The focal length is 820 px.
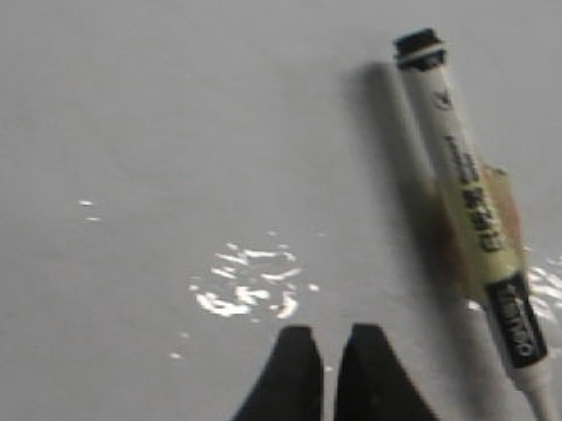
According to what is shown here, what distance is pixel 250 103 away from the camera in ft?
0.813

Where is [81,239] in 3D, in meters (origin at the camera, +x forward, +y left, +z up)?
(0.231, 0.054, -0.007)

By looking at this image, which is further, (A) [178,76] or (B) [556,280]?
(B) [556,280]

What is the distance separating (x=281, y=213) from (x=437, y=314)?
6.2 centimetres

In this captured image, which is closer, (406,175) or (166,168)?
(166,168)

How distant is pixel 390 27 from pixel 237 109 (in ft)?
0.192

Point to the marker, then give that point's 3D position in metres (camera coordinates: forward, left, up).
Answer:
[482, 228], at (0.243, -0.060, -0.006)

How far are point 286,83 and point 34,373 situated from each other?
10.8 centimetres

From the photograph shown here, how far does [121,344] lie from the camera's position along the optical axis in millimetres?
234

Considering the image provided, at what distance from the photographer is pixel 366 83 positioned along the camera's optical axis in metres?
0.260

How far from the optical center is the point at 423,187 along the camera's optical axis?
267 mm

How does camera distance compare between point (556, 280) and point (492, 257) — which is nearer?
point (492, 257)

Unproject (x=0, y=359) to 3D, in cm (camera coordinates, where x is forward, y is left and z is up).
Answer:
(22.4, 7.2, -3.8)

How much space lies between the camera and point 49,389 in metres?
0.227

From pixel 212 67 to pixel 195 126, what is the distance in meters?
0.018

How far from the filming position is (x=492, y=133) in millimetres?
273

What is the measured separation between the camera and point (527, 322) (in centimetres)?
24.9

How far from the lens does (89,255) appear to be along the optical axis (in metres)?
0.232
